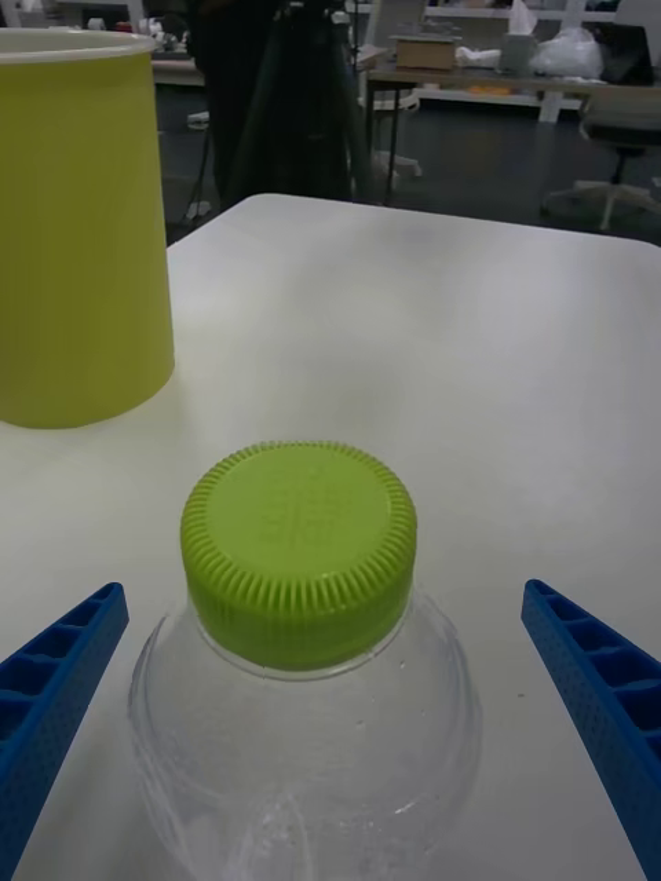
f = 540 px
**Along the viewing direction, how far away is the lime-green cap in inches?**
~2.6 inches

**In this image, is the lime-green cap narrower than 3 inches? True or false?**
True

